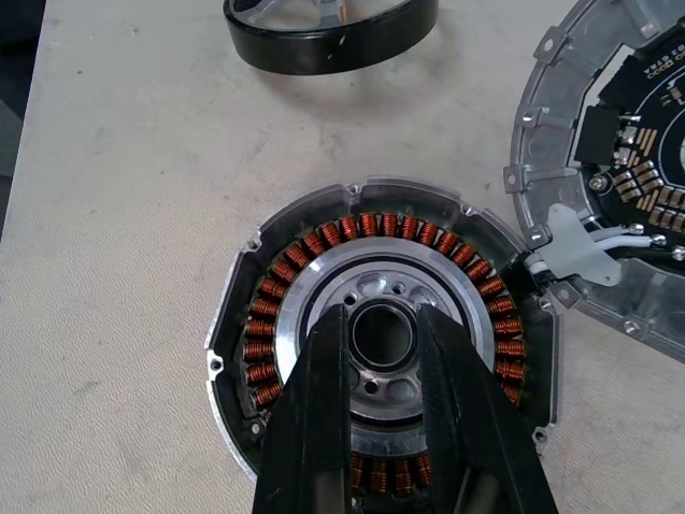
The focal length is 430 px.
Of point (211,33) and point (555,40), the one nearer the lens is point (555,40).
In the comparison between point (670,424) and point (191,31), the closer to the camera is point (670,424).
The distance between the lens and point (515,193) is 117 mm.
Along the camera's viewing axis, point (661,380) is 133 mm out.
The distance of point (670,424) from point (211,33) is about 234 mm.
Point (128,397) appears at a camera distance of 134 mm.
